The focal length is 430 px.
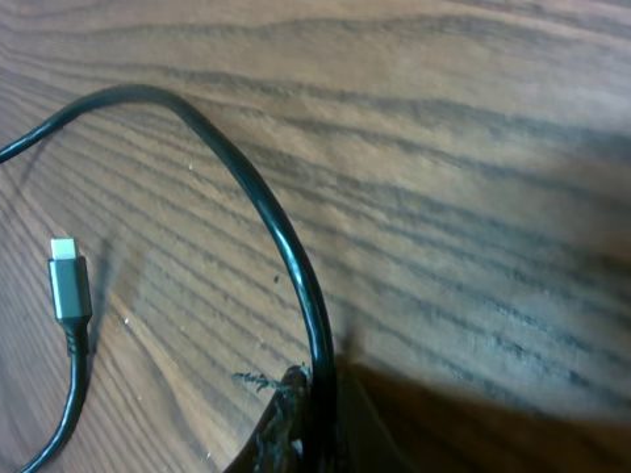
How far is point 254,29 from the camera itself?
0.128 m

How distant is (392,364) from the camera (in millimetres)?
95

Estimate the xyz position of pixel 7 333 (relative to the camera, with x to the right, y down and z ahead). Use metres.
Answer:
(-0.141, 0.044, 0.200)

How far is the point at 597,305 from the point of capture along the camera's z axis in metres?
0.074

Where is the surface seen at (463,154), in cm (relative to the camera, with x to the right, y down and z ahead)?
(3.2, -1.8, 9.0)

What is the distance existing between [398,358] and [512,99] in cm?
6.0

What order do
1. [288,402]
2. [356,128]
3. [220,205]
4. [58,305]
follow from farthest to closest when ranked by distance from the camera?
[58,305] > [220,205] > [356,128] > [288,402]

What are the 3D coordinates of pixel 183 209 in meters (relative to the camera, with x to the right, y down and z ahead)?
(-0.042, -0.009, 0.139)

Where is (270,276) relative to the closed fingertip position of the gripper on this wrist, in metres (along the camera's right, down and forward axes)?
(-0.016, -0.023, 0.022)

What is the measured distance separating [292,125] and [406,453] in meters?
0.085

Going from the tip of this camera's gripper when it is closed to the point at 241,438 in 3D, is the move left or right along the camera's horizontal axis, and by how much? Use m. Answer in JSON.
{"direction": "left", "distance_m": 0.024}

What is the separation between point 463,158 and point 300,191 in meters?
0.043

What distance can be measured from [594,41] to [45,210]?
0.206 metres

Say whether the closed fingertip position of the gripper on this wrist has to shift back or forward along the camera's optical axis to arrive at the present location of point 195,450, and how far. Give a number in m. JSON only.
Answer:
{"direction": "forward", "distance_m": 0.032}

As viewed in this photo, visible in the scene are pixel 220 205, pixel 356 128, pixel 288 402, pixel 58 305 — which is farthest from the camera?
pixel 58 305

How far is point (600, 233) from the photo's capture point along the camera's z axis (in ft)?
0.244

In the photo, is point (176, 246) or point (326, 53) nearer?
point (326, 53)

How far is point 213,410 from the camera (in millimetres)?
124

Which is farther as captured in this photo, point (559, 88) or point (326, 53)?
point (326, 53)

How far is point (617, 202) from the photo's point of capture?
0.073 m

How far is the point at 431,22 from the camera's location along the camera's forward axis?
0.315 feet

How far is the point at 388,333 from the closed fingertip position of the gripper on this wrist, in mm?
18

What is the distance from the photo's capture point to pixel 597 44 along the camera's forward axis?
0.253ft

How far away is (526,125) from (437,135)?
0.018 metres

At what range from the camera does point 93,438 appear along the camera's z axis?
15.6cm

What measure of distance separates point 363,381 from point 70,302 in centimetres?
11.2

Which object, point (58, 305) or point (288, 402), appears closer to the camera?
point (288, 402)
